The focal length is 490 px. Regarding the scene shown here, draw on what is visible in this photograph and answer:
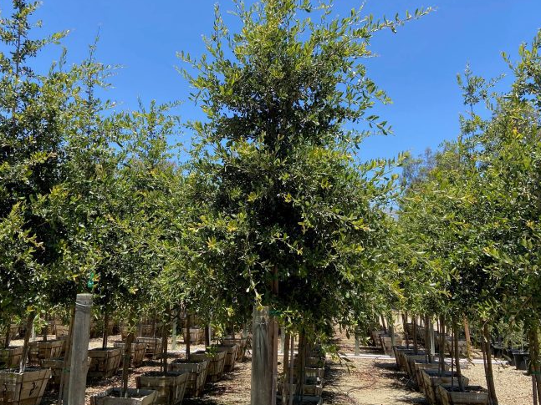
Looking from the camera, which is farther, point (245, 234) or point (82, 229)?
point (82, 229)

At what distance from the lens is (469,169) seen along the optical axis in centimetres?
863

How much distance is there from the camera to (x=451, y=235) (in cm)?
747

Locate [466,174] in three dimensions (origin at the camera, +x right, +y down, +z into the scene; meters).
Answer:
(3.33, -0.47, 8.39)

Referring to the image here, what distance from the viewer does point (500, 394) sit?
13338 millimetres

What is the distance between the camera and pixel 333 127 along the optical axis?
5885mm

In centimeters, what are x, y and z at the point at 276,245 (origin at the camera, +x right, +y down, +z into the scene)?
(6, 46, 517)

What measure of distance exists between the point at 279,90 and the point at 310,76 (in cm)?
41

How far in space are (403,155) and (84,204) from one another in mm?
4037

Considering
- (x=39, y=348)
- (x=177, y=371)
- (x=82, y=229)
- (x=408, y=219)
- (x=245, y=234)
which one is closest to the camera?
(x=245, y=234)

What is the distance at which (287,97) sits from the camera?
562 centimetres

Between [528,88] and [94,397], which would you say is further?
[94,397]

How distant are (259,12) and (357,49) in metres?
1.31

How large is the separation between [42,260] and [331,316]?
3605mm

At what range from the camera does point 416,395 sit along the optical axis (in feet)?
44.9

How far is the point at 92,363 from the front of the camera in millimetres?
13862

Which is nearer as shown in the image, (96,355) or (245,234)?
(245,234)

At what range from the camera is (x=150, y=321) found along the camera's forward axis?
76.6ft

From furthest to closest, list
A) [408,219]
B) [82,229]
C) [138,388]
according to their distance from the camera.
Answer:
[138,388], [408,219], [82,229]

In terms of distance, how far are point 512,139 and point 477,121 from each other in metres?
1.84

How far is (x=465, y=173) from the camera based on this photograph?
886cm

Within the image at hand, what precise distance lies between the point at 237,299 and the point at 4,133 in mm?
3684

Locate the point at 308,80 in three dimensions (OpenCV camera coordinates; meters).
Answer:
(0.45, -1.43, 5.72)
